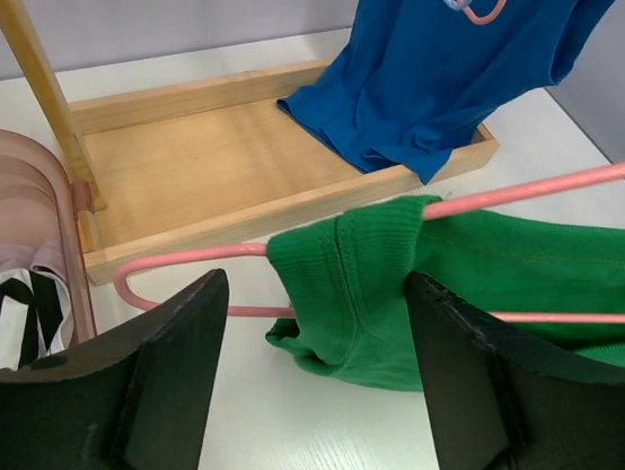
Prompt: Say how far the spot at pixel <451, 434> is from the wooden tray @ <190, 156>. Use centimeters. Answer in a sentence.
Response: Going straight from the spot at pixel <451, 434> to the wooden tray @ <190, 156> covers 55.7 cm.

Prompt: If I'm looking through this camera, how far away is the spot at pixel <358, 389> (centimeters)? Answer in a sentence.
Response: The estimated depth of the spot at pixel <358, 389> from the camera is 48.4 cm.

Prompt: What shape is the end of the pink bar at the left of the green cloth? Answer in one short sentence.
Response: It is bent into a rounded U shape.

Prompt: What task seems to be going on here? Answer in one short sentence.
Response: A garment seems to be being put on or taken off a hanger.

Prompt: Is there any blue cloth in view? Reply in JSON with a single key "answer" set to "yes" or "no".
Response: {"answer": "yes"}

